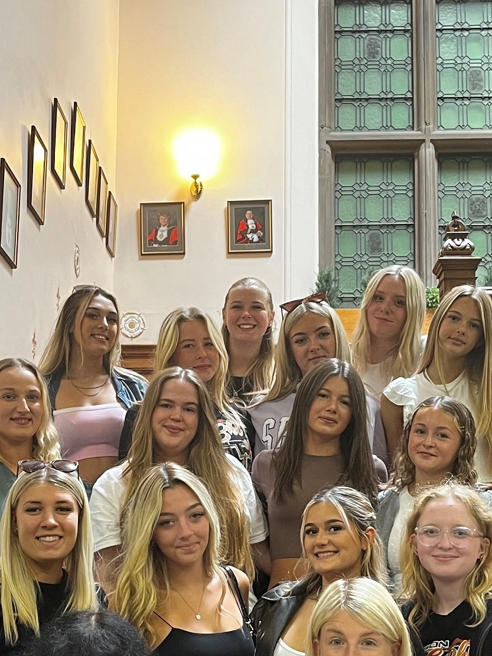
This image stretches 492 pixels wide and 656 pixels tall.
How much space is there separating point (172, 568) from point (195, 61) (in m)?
7.18

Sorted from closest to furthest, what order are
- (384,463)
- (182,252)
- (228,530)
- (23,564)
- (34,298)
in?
(23,564)
(228,530)
(384,463)
(34,298)
(182,252)

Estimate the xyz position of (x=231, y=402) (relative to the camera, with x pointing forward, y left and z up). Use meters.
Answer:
(4.66, 0.05, -0.27)

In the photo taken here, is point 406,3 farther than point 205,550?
Yes

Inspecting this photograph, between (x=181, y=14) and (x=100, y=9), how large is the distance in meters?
0.99

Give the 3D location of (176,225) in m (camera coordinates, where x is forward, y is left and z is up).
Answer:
(9.47, 0.51, 0.75)

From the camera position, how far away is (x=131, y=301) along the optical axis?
30.7ft

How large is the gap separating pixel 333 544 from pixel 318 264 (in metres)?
6.77

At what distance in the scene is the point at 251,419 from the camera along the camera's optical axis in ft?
15.1

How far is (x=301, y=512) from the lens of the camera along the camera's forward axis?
3.91 m

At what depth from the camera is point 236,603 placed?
3.20 m

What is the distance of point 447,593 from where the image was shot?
3.01 metres

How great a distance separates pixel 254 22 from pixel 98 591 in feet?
24.0

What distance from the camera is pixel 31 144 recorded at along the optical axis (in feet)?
21.9

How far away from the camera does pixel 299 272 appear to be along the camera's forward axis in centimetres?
950

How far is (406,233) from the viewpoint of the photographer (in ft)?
33.0

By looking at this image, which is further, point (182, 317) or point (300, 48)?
point (300, 48)

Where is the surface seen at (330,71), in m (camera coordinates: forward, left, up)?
(10.38, -0.67, 2.02)

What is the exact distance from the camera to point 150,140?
9.71 meters

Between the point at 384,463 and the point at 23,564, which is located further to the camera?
the point at 384,463

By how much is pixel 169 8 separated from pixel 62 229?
10.1 feet

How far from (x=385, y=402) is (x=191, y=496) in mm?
1565

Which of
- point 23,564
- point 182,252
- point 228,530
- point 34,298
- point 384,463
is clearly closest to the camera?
point 23,564
